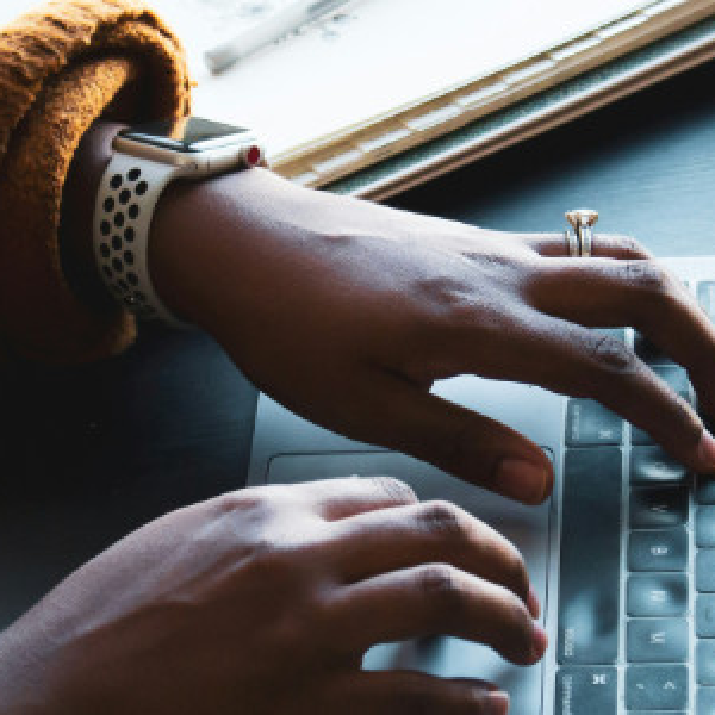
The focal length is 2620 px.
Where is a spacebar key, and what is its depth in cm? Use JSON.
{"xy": [589, 556], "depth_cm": 87.2}
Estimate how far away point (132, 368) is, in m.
0.980
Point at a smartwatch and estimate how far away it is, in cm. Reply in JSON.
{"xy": [144, 191], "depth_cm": 95.4}
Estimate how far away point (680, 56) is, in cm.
103.6
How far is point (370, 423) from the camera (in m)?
0.906
